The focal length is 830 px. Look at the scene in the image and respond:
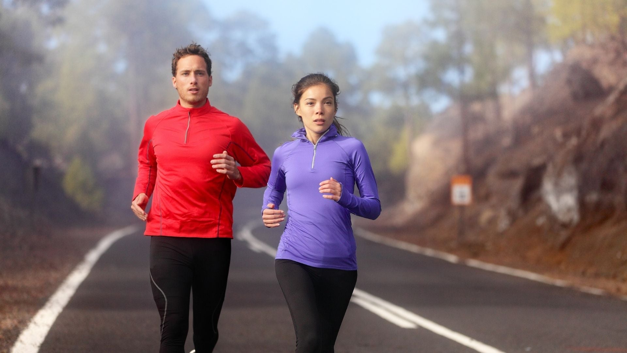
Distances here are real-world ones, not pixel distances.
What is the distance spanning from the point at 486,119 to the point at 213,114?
143ft

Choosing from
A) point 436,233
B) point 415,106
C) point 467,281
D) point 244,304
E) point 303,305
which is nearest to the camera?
point 303,305

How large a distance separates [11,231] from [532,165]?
15.2 meters

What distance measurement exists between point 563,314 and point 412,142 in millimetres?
46484

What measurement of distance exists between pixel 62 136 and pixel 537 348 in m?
43.1

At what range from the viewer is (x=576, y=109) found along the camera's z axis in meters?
34.2

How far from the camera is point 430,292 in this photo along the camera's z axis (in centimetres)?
1311

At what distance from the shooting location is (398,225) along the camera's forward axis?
4375 cm

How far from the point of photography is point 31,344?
7.55 m

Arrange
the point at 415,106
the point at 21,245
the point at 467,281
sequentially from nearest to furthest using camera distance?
1. the point at 467,281
2. the point at 21,245
3. the point at 415,106

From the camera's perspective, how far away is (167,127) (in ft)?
17.7

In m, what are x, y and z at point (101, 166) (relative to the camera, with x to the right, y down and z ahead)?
(-15.90, -0.75, 61.84)

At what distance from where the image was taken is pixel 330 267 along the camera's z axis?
467 cm

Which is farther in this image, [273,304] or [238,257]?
[238,257]

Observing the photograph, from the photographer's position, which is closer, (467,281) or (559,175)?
(467,281)

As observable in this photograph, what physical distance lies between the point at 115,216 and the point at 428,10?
2158 centimetres

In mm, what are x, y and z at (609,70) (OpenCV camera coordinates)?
(11330, -4073, 31656)

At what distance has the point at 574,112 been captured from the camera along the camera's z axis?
34.1 m

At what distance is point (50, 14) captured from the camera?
30.9m

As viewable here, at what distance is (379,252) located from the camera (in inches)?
898

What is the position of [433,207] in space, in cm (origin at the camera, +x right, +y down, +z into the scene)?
(595, 151, 4097)

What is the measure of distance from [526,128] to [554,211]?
19498 millimetres

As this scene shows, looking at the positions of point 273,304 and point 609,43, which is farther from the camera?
point 609,43
